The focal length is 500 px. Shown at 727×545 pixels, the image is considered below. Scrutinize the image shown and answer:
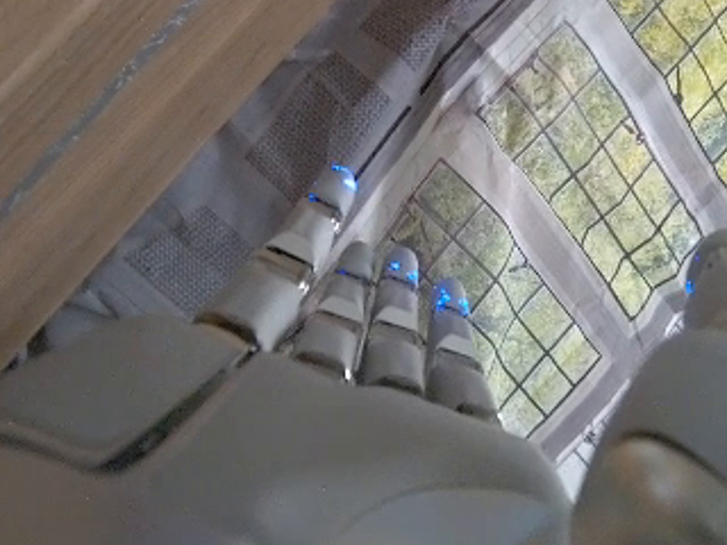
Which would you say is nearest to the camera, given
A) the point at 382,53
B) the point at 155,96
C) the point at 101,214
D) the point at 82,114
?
the point at 82,114

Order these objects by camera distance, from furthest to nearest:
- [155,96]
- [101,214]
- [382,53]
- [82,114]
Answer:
[382,53] → [101,214] → [155,96] → [82,114]

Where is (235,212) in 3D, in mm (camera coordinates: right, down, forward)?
(-150, -68, 651)

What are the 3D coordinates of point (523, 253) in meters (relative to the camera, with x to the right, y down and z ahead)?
(0.203, -0.022, 0.606)

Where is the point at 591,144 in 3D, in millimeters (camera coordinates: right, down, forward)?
(291, -151, 599)

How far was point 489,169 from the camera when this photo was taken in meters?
0.58

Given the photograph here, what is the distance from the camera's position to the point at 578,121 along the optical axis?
1.943 feet

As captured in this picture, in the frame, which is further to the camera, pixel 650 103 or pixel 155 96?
pixel 650 103

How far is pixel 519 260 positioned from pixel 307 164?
11.00 inches

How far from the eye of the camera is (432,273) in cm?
59.6

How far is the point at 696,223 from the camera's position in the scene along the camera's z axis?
645mm

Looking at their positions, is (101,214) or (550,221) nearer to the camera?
(101,214)

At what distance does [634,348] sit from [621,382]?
49 mm

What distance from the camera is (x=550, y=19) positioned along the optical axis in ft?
1.92

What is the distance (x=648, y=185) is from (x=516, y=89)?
0.22 m

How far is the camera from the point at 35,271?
50.8 centimetres

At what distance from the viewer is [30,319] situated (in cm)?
58.9

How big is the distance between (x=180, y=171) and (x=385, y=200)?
0.782 feet

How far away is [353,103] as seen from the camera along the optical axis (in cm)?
60.8

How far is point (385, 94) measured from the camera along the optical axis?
1.972 ft

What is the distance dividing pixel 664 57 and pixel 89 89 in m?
0.63

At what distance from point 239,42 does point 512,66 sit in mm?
306

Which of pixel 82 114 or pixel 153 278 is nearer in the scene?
pixel 82 114
